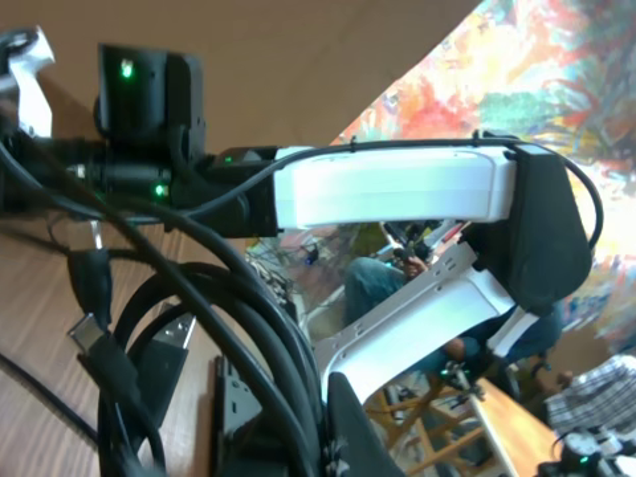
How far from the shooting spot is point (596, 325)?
138.52 inches

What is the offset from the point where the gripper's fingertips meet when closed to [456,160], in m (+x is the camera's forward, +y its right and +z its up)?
(0.226, 0.104, 0.092)

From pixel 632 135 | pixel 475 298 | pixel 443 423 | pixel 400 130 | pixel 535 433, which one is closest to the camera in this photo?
pixel 475 298

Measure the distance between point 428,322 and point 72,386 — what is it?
33.6 centimetres

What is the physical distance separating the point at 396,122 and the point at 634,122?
1495 mm

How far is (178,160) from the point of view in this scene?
31.4cm

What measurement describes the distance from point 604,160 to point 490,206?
2960 mm

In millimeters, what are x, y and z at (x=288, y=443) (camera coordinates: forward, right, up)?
(63, -4, -30)

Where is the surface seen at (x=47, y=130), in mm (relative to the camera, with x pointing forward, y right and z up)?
(322, -204, 81)

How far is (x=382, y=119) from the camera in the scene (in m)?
2.408

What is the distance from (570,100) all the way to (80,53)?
2.605 m

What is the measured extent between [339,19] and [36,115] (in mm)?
562

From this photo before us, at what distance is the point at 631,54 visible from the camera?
2379 millimetres

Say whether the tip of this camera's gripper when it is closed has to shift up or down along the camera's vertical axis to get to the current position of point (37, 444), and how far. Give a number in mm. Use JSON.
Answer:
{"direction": "down", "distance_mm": 134}

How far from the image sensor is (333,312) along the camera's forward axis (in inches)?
96.38

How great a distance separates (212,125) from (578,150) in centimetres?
260.5

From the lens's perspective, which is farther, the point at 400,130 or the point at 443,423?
the point at 400,130

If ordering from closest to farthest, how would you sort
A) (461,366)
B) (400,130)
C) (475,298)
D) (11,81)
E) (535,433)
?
(11,81) → (475,298) → (461,366) → (535,433) → (400,130)

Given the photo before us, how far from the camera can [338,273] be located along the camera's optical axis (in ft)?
9.737

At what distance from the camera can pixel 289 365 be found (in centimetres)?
8.2

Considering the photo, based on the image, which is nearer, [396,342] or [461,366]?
[396,342]

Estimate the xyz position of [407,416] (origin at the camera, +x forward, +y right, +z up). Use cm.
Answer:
(220.3, 46.1, -91.9)

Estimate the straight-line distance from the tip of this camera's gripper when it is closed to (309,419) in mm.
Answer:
21

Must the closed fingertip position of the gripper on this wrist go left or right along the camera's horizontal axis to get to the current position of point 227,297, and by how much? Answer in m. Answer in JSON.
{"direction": "left", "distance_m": 0.018}

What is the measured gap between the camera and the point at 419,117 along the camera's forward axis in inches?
95.45

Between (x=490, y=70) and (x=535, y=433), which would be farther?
(x=490, y=70)

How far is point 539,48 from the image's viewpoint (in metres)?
2.283
